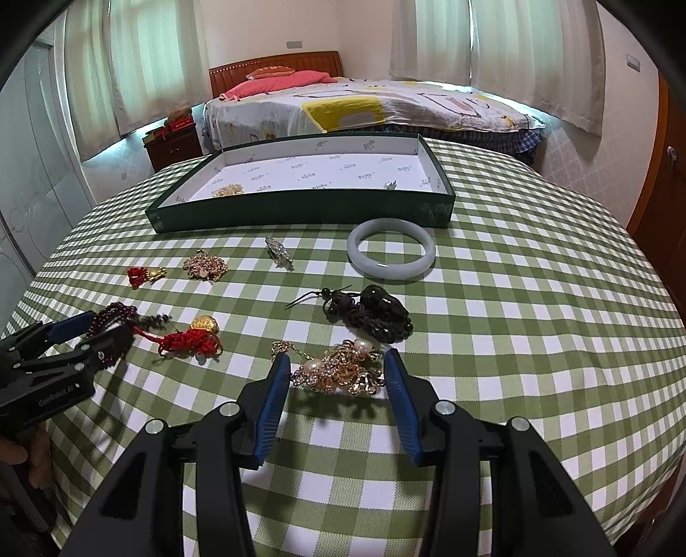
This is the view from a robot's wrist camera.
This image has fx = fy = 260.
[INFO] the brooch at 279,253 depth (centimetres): 20
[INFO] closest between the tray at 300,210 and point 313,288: point 313,288
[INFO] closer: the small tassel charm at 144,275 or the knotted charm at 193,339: knotted charm
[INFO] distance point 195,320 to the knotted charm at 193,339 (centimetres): 2
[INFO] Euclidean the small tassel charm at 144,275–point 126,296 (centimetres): 3
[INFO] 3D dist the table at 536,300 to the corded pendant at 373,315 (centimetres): 13
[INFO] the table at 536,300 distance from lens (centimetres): 16
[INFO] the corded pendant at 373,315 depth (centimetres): 15
